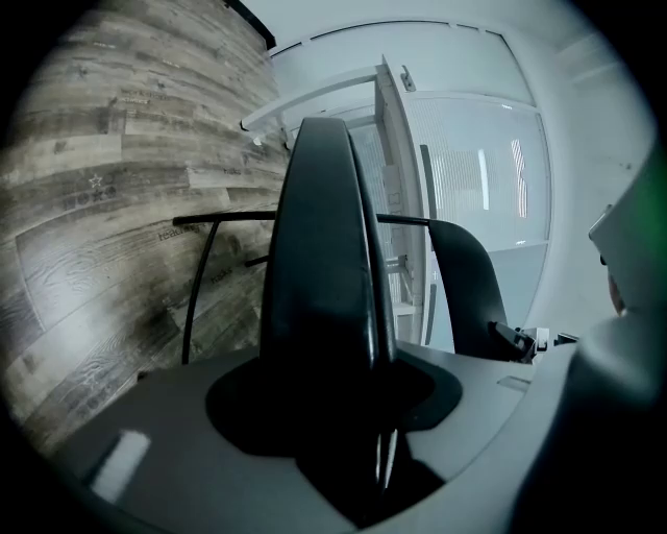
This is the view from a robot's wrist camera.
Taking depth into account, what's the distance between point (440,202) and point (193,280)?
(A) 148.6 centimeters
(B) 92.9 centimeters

A

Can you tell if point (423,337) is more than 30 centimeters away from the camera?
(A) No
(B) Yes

B

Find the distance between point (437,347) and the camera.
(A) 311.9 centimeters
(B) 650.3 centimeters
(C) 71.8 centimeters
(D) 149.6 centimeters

D

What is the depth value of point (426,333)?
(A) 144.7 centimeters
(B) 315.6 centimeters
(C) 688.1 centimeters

A

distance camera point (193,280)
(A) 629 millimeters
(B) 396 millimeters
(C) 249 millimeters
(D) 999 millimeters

B

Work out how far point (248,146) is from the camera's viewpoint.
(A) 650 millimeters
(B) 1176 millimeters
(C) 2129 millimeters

A

